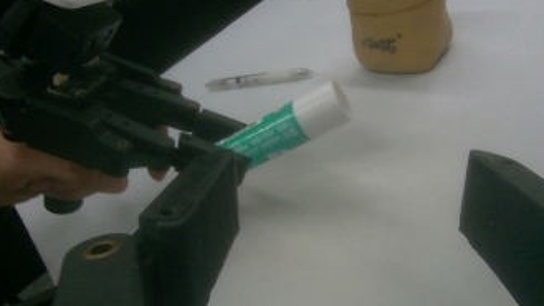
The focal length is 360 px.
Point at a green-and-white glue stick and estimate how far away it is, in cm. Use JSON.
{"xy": [318, 111], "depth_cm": 20.0}
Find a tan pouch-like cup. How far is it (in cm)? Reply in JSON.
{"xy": [400, 22], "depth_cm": 27.6}
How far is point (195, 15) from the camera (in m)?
1.32
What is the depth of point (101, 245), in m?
0.07
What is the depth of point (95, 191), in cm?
23.9
